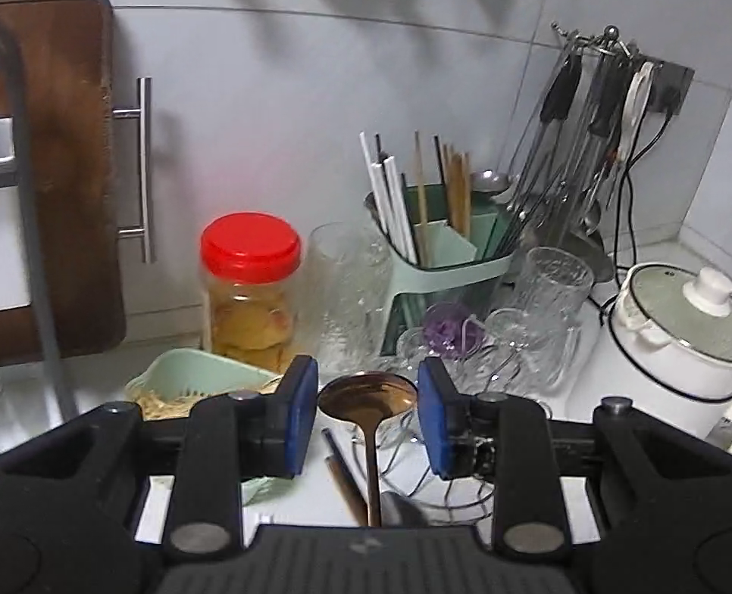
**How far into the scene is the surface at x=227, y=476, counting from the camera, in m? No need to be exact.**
0.08 m

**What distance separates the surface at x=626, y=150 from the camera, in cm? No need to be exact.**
60 cm

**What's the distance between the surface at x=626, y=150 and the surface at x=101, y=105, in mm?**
550 mm

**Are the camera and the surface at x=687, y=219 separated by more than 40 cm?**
Yes

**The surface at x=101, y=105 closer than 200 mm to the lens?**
No

